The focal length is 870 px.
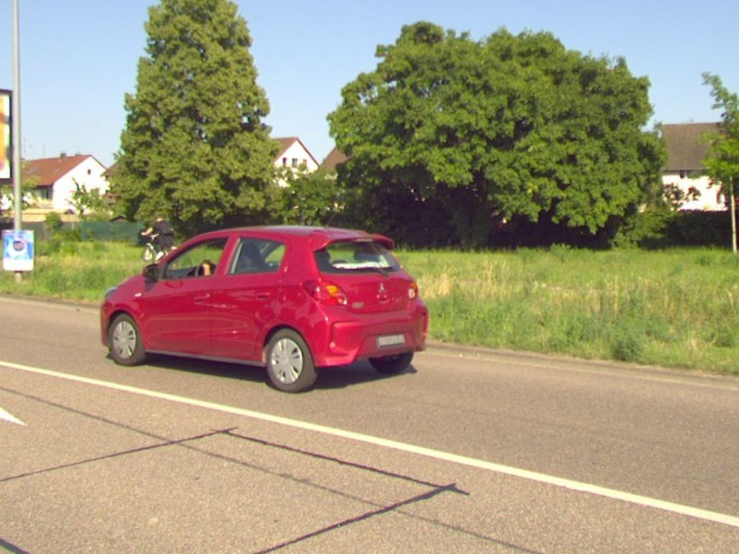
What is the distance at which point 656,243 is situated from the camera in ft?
145

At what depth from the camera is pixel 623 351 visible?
9.26 m

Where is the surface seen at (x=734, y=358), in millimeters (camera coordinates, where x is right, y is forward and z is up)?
(3695, 8783, -791)

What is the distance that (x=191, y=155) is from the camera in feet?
155

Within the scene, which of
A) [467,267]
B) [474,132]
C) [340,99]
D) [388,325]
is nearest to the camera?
[388,325]

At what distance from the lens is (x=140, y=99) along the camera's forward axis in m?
45.9

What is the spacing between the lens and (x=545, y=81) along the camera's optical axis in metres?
35.9

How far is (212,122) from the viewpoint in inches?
1844

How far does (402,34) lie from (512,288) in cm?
3733

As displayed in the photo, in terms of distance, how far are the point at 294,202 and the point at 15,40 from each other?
33.5 meters

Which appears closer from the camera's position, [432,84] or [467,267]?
[467,267]

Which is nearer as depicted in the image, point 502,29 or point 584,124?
point 584,124

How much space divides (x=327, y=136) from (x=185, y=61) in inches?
472

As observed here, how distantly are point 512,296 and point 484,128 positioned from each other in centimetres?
2728

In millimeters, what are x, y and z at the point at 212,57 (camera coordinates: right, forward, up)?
(-8596, 46995, 11762)

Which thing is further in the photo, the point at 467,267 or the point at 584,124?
the point at 584,124

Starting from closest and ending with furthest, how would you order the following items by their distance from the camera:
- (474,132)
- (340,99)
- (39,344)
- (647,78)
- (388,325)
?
(388,325)
(39,344)
(474,132)
(647,78)
(340,99)

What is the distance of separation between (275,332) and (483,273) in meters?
1.91

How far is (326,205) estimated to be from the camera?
5176cm

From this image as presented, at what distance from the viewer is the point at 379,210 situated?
50.3 metres

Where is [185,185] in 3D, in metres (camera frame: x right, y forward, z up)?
(-9.92, 46.70, 4.81)

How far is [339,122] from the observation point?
4027 cm

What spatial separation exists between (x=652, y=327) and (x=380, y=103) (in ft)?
96.8
